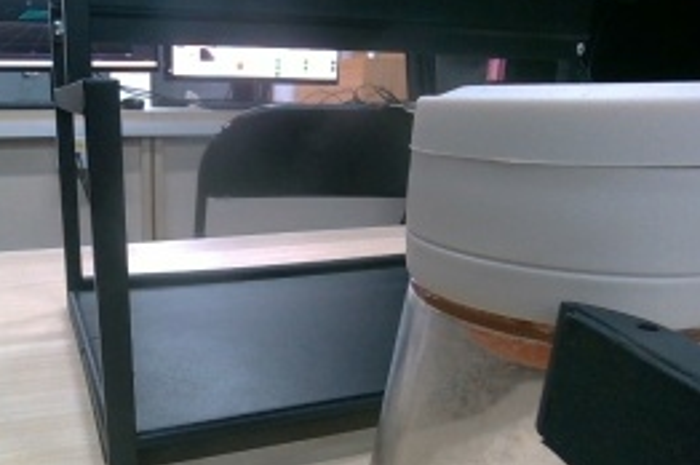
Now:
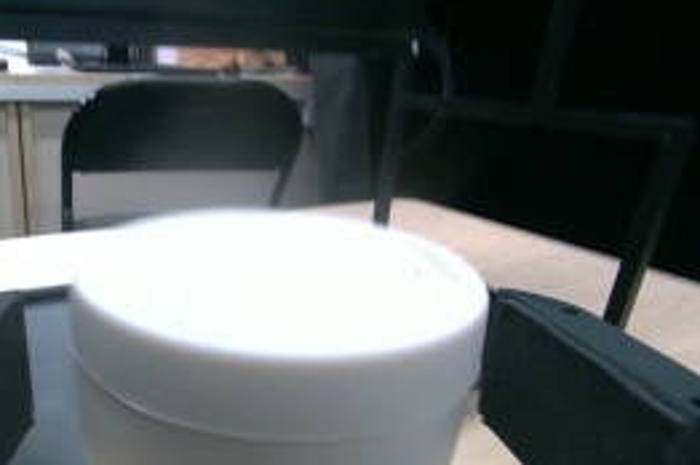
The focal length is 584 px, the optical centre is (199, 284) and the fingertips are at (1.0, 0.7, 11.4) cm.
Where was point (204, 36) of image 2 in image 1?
[367, 40]
